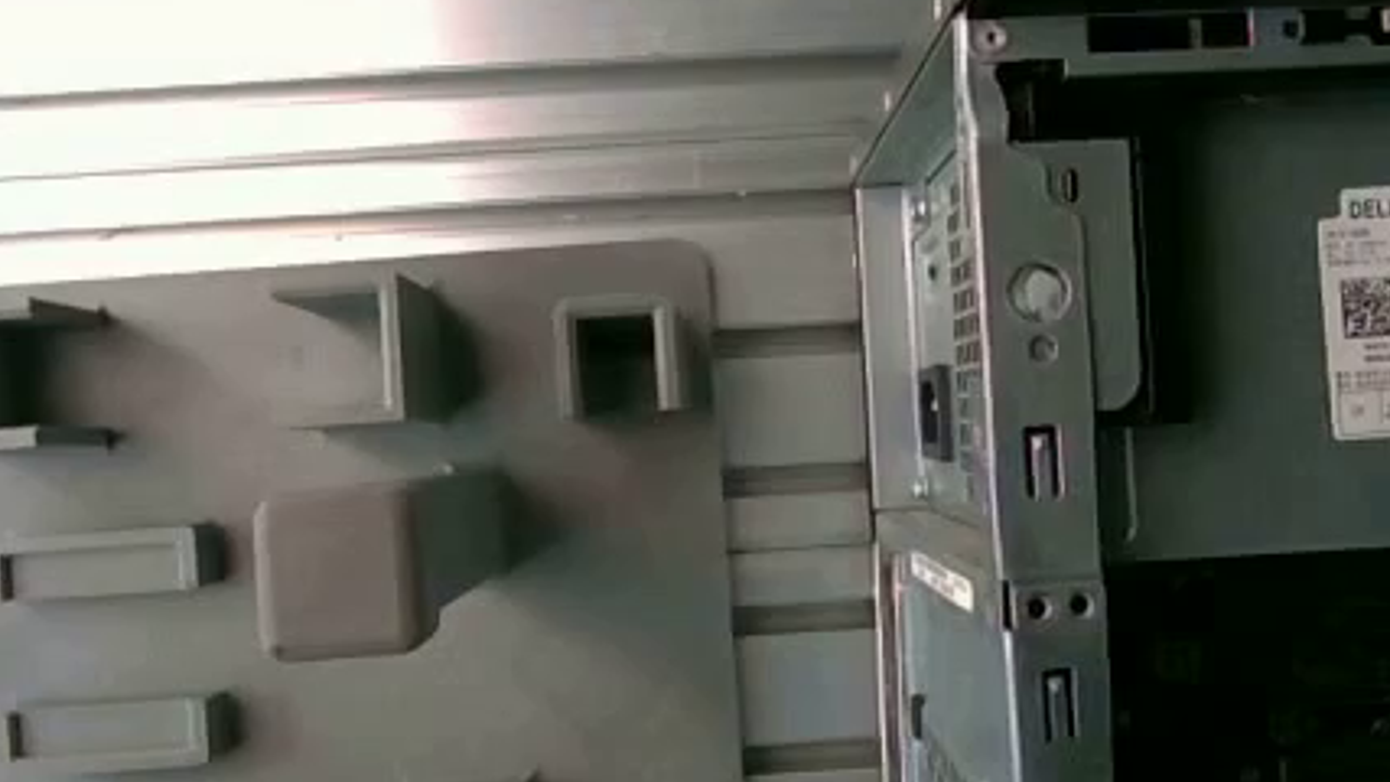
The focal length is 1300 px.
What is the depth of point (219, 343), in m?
0.364
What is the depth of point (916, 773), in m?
0.306
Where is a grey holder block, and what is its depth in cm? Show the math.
Pixel: (359, 565)
Opposite edges: (372, 482), (393, 654)
Size in pixels = sqrt((393 - 372)**2 + (654 - 482)**2) = 173 px
Actual size ~ 3.0 cm
Depth = focal length * actual size / size in pixels = 1300 * 3.0 / 173 = 22.5 cm
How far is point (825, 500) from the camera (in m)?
0.373
